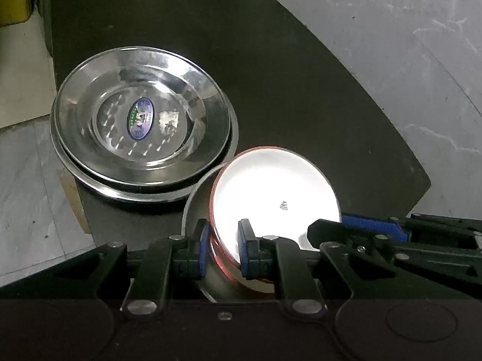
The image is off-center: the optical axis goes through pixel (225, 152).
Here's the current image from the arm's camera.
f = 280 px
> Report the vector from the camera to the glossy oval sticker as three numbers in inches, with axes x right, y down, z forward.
(-3.1, -1.5, 10.1)
